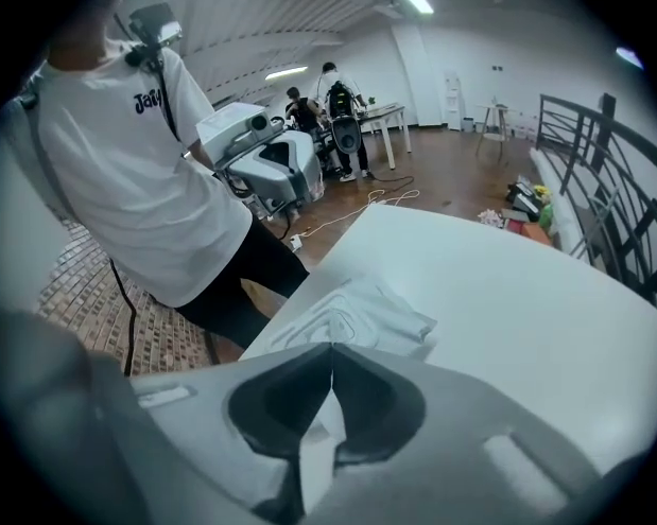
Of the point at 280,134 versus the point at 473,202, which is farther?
the point at 473,202

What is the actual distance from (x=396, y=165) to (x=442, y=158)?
0.736 meters

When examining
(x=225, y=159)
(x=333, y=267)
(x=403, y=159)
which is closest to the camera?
(x=225, y=159)

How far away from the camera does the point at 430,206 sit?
1371mm

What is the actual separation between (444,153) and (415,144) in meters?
0.735

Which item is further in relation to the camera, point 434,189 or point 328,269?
point 434,189

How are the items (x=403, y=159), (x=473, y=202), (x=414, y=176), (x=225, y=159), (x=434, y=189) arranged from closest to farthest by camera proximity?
(x=225, y=159), (x=473, y=202), (x=434, y=189), (x=414, y=176), (x=403, y=159)

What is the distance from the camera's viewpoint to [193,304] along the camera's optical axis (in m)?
0.390

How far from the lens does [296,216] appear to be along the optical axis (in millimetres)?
2159

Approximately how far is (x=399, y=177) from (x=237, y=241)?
215.4 centimetres

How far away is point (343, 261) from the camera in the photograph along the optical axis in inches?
12.64

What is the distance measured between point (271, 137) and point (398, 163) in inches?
104.69

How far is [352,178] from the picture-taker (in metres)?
2.256

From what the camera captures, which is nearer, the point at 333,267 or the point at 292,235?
the point at 333,267

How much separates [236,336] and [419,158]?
9.898ft

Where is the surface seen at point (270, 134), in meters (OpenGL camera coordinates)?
(-0.077, 0.166, -0.170)

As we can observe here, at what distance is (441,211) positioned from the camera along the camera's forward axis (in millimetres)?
1281

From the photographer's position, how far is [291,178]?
0.131 metres

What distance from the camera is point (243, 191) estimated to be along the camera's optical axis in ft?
0.612

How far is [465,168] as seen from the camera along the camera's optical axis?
155.0 centimetres

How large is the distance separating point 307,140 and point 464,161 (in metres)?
2.786

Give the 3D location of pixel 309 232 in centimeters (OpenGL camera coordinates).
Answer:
(-21.9, 33.9, -181.0)

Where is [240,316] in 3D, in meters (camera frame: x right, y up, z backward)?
(-0.298, -0.182, -0.492)
